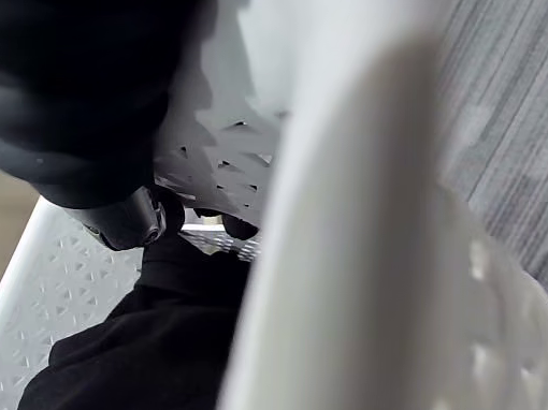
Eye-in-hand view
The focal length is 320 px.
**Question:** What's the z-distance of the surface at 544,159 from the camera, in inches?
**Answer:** Close to 19.1 inches.

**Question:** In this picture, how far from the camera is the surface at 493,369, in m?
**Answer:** The surface at 493,369 sits about 0.083 meters away.

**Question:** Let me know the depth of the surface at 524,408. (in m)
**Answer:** I'd say 0.087 meters.

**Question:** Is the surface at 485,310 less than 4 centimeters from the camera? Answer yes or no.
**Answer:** no

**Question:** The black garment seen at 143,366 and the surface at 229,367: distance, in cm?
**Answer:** My estimate is 3.2 centimeters.

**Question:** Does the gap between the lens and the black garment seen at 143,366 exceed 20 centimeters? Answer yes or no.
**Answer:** no

